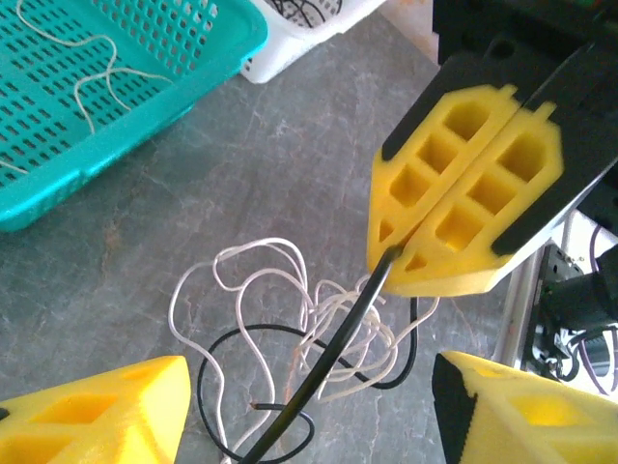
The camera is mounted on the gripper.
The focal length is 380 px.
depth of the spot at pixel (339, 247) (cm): 37.3
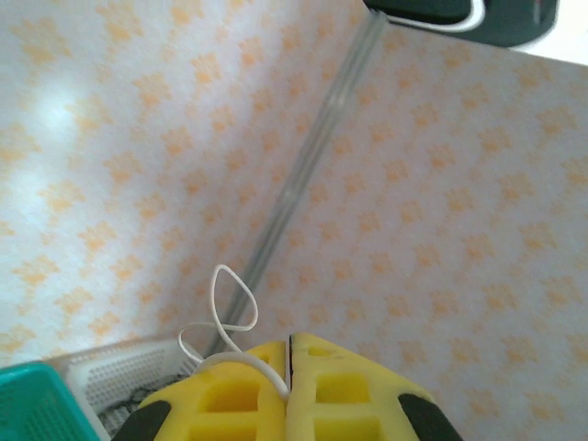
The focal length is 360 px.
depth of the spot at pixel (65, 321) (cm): 60.4
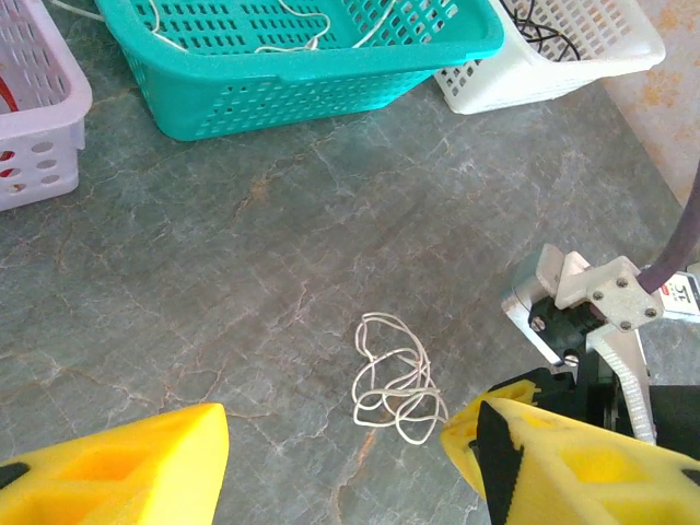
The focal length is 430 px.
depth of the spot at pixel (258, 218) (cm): 28.4
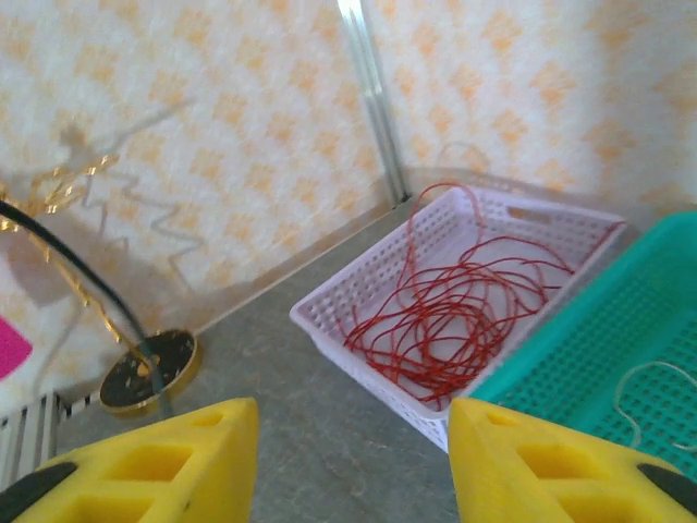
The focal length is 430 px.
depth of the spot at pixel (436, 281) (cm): 61.0
